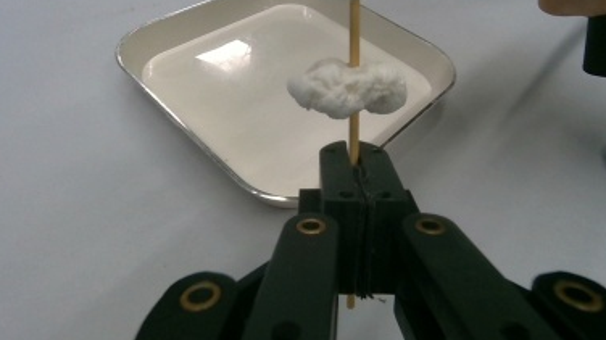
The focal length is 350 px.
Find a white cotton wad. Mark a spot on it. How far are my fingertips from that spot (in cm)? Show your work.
Where the fingertips would meet: at (344, 173), depth ≈ 11.4 cm
White cotton wad: at (339, 89), depth ≈ 9.2 cm
Forward = object depth - fingertip depth = 9.2 - 11.4 = -2.2 cm
Right of the fingertips ≈ -0.3 cm
Down from the fingertips ≈ -2.3 cm
Straight-line distance = √(forward² + right² + down²) = √((-2.2)² + (-0.3)² + (-2.3)²) = 3.2 cm
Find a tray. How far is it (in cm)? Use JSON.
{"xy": [213, 57], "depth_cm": 21.4}
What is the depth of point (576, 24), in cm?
29.1
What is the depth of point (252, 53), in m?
0.219
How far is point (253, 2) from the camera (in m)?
0.244
